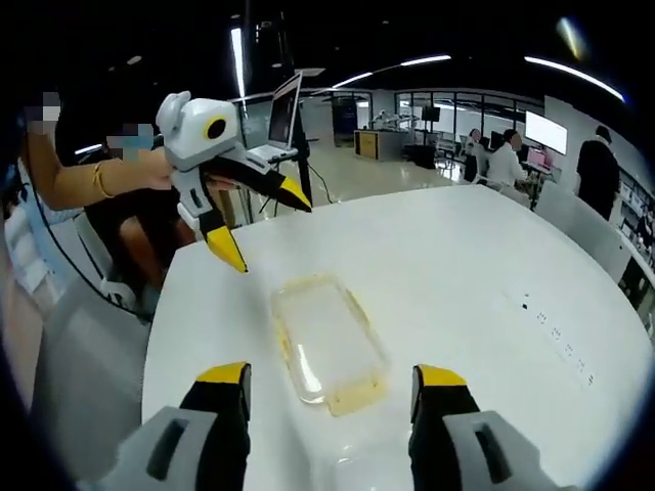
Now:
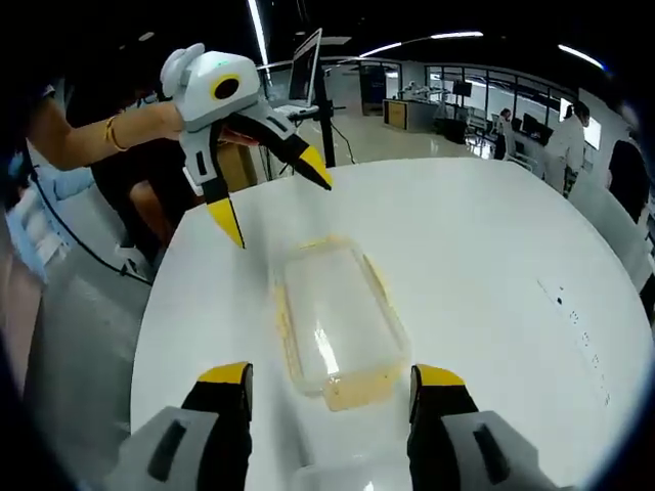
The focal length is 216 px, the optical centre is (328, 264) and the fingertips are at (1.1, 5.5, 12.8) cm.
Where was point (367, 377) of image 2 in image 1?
[361, 386]
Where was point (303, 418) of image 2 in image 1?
[307, 425]
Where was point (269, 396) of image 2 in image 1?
[278, 409]
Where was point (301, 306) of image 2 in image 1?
[296, 332]
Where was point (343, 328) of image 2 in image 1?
[334, 350]
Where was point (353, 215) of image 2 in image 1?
[335, 253]
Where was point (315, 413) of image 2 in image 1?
[318, 420]
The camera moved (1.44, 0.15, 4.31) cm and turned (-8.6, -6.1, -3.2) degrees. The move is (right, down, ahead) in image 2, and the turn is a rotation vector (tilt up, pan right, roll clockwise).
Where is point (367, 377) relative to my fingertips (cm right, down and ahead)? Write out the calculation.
Match in image 1: (361, 386)
Lens distortion: too large to triangulate
Depth ~ 16.3 cm
Right of the camera ~ 3.2 cm
Down from the camera ~ 9.7 cm
Offset = (right, down, depth) - fingertips = (3.2, 9.7, 16.3) - (1.1, 5.5, 12.8) = (2.1, 4.2, 3.5) cm
Between the fingers? no
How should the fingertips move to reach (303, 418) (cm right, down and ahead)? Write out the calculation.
Match in image 1: (307, 425)
Lens distortion: too large to triangulate
Depth ~ 14.2 cm
Right of the camera ~ -2.1 cm
Down from the camera ~ 12.6 cm
Offset = (right, down, depth) - fingertips = (-2.1, 12.6, 14.2) - (1.1, 5.5, 12.8) = (-3.2, 7.1, 1.4) cm
Between the fingers? no
